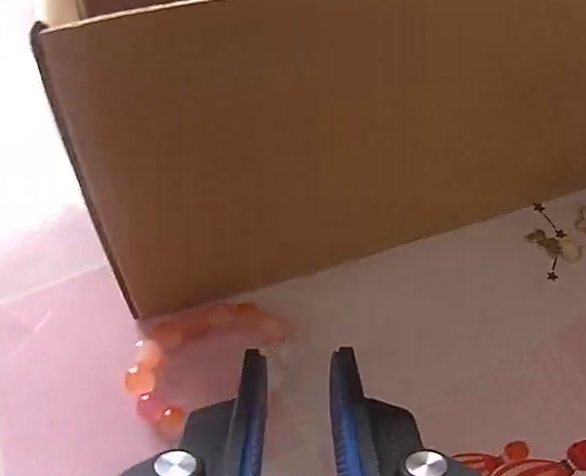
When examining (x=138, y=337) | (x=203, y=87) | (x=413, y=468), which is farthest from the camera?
(x=138, y=337)

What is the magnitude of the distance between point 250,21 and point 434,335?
0.120 metres

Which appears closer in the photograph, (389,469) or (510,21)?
(389,469)

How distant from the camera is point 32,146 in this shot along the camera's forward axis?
234 mm

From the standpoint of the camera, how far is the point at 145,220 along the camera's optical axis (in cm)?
13.6

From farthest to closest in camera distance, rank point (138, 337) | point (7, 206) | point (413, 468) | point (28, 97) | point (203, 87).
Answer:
point (28, 97) > point (7, 206) > point (138, 337) > point (203, 87) > point (413, 468)

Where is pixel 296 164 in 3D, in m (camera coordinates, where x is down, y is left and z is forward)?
(-0.020, -0.001, 0.139)

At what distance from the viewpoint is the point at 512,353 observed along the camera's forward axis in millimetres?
166

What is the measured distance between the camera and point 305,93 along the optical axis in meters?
0.121

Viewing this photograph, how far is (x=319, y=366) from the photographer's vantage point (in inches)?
6.42

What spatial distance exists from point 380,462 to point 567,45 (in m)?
0.132

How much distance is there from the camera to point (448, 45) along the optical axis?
0.122m

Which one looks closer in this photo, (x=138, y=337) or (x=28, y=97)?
(x=138, y=337)

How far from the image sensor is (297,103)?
12.2 centimetres

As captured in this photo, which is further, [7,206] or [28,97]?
[28,97]

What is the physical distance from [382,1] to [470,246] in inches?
4.62

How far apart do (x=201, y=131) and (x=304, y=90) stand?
0.087 ft

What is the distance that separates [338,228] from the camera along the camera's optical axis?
0.558 ft

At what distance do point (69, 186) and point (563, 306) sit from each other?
0.213 meters

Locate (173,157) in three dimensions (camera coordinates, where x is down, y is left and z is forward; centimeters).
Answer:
(-2.0, 2.9, 12.3)

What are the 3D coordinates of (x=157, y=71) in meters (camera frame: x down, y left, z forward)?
(-0.035, 0.029, 0.103)

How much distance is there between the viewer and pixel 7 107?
25.6 centimetres

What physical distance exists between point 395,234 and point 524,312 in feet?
0.187
